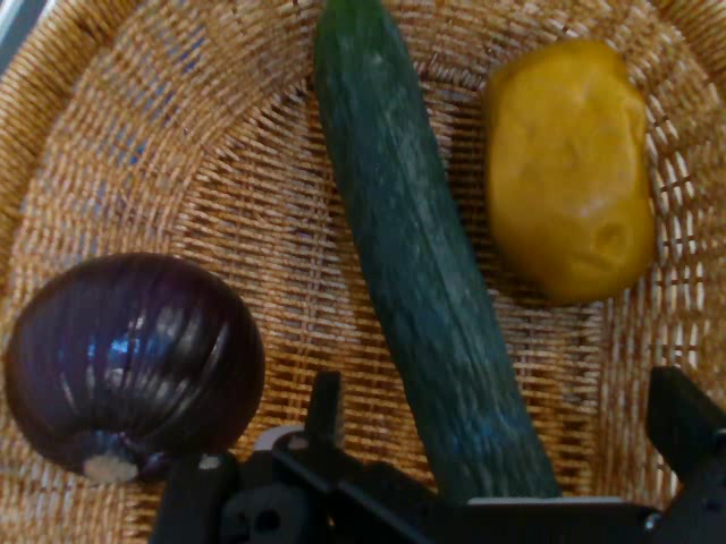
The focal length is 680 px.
Is the gap between the camera and the purple onion located at x=134, y=362 smaller than 4 in? Return a boolean.
Answer: False
For this image, determine the depth of the long dark-green cucumber located at x=421, y=282.
Answer: The distance between the lens and the long dark-green cucumber located at x=421, y=282 is 8.8 in.
Report the depth value at the point at x=23, y=282.
Answer: As far as I can tell, the point at x=23, y=282 is 9.4 in from the camera.
Give the depth of the point at x=33, y=45 relative to the camera.
Answer: The estimated depth of the point at x=33, y=45 from the camera is 9.0 in.
What's the depth of the point at x=438, y=431 in this frame?
Answer: The point at x=438, y=431 has a depth from the camera of 8.6 in.
The point at x=395, y=258 and the point at x=250, y=184: which one is nearer to the camera?
Answer: Looking at the point at x=395, y=258 and the point at x=250, y=184, what sits nearer the lens is the point at x=395, y=258.
